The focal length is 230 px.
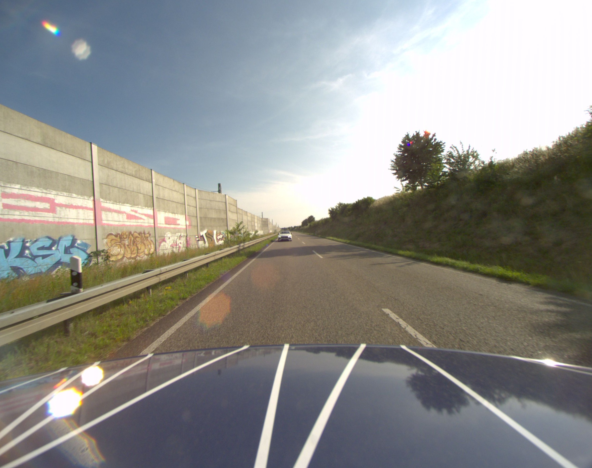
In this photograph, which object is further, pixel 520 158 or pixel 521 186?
pixel 520 158

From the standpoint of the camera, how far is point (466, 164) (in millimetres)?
19717

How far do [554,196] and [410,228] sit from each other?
9.71m

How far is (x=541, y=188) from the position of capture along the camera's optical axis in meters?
12.4

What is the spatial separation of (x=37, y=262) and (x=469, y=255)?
18.8 meters

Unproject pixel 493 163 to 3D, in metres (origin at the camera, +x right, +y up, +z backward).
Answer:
(13.17, 4.74, -15.68)

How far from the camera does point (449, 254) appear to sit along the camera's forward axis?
41.0 ft

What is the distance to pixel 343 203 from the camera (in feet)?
208

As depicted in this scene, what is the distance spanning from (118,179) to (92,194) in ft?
7.25

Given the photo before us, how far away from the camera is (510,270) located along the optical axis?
28.5 feet

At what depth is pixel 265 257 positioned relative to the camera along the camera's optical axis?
13752 millimetres

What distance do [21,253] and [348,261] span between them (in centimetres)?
1332

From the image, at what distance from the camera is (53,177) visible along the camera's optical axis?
9424mm

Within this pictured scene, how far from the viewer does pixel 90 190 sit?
11.1 m

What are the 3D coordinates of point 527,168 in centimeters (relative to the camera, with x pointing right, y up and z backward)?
(1378, 391, -1406)

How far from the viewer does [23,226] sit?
8.22 m

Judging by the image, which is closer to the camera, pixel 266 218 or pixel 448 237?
pixel 448 237

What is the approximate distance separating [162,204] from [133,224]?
369 cm

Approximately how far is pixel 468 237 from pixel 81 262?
20.0 m

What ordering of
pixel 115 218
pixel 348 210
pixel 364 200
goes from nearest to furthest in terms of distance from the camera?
pixel 115 218 < pixel 364 200 < pixel 348 210

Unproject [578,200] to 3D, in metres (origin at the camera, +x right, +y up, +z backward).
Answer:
(11.61, 1.39, -9.82)

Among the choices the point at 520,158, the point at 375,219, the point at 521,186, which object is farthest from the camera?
the point at 375,219
